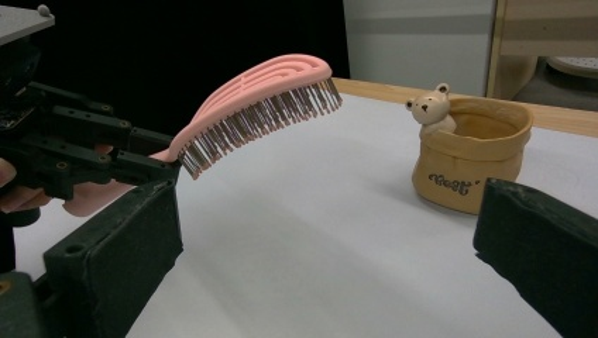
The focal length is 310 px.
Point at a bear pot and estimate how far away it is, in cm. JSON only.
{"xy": [468, 155], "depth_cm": 22.7}
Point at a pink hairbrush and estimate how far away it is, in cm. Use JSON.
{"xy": [260, 97], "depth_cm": 17.5}
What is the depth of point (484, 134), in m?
0.272
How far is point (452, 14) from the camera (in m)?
1.268
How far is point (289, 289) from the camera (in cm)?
24.1
